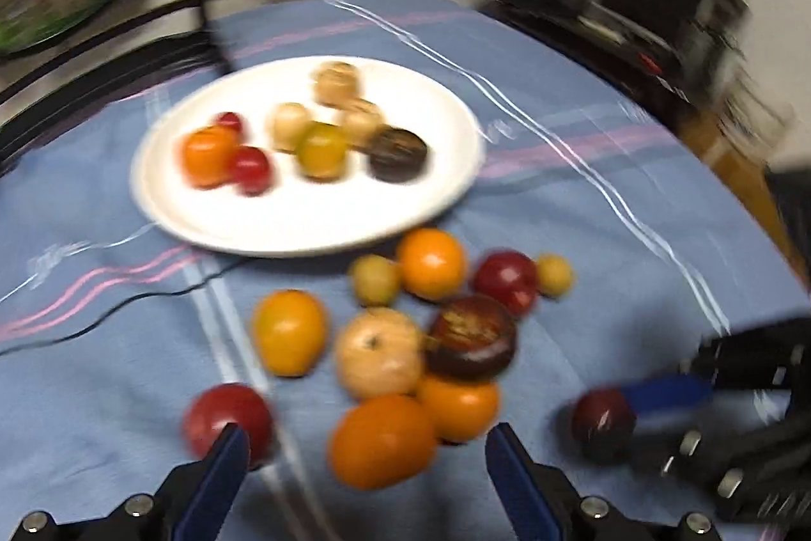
**Question:** Estimate the dark wrinkled fruit at [473, 335]'s real width, not how big it looks in the image. [cm] Leave out the unit.
**Answer:** 3.8

**Question:** Given the dark wrinkled fruit at [473, 335] and the white plate, return the one closer to the camera.
**Answer:** dark wrinkled fruit

